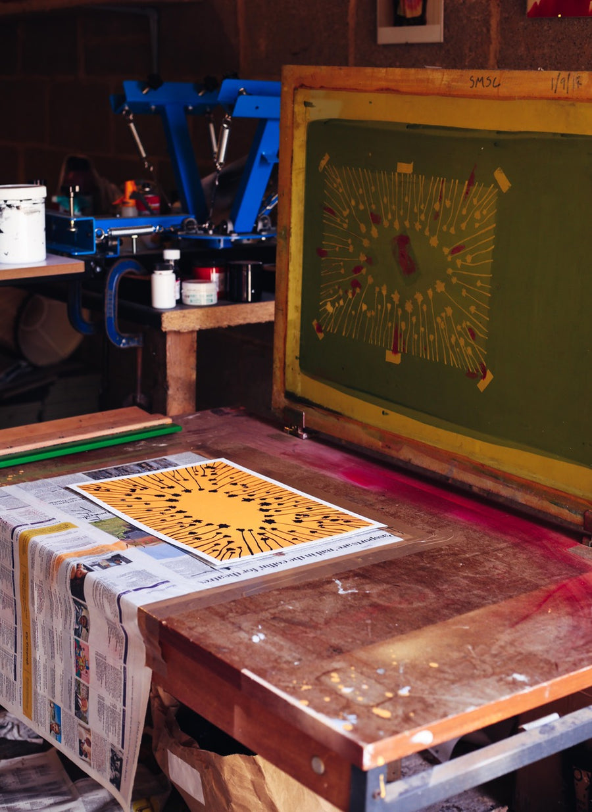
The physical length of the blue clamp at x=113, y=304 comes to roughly 0.20 m.
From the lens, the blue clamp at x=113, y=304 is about 3.63 m away.
